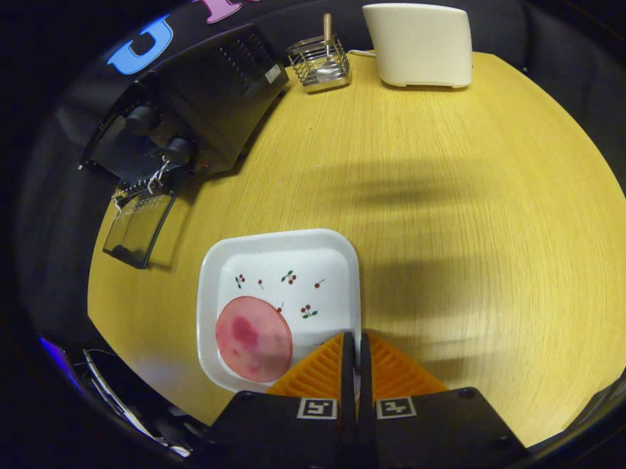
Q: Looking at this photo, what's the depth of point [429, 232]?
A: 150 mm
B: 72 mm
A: A
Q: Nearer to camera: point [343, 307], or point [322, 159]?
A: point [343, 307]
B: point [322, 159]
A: A
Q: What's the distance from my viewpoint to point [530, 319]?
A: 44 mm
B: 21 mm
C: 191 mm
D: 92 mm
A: D
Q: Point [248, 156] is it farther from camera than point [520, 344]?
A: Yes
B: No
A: A
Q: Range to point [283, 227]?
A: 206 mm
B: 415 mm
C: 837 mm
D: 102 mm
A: A
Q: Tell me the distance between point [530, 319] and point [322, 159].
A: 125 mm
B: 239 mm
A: B
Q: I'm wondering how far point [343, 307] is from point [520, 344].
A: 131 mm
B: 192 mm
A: A
